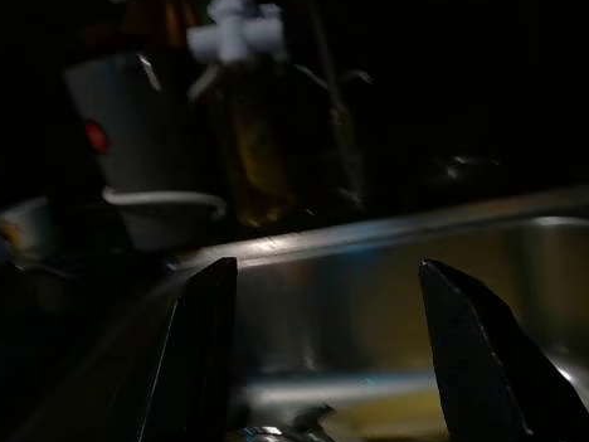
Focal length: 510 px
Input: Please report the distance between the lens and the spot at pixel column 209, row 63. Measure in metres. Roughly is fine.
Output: Around 0.43 metres
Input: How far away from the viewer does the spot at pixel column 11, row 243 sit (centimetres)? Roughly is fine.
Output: Around 69 centimetres
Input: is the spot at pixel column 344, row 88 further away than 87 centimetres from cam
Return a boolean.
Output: False
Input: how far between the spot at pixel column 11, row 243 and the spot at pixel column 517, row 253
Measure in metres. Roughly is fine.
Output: Around 0.63 metres
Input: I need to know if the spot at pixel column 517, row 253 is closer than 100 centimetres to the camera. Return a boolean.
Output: True
